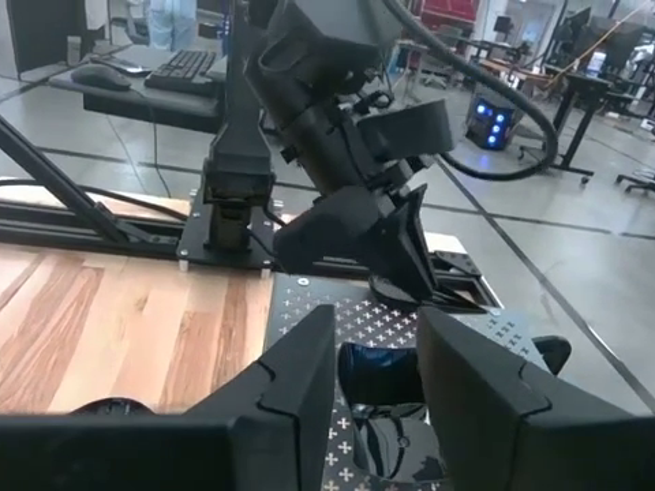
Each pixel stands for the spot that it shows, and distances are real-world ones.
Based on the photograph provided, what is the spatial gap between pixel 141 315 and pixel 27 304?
0.118 metres

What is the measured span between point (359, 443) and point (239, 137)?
406 millimetres

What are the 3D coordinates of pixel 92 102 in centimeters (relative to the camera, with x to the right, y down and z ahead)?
(-54.3, -32.9, 102.5)

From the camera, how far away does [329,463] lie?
0.238 m

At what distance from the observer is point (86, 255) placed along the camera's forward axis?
1.903ft

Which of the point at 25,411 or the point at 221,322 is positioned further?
the point at 221,322

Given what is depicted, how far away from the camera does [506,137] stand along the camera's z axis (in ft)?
17.011

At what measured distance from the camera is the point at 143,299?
52.7cm

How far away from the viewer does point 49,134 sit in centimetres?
310.8

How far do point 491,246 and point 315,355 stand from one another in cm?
318.3

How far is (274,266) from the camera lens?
0.626 metres

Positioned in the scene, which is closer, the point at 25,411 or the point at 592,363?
the point at 25,411

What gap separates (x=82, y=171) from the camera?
270.5 cm

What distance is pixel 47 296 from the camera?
1.644 feet

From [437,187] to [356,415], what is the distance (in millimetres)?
3767

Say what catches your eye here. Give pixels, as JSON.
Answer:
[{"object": "glossy black leaf-shaped mini plate", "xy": [389, 292]}]

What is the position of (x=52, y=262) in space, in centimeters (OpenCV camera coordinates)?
(-34.2, 2.1, 55.3)

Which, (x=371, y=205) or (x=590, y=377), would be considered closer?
(x=371, y=205)
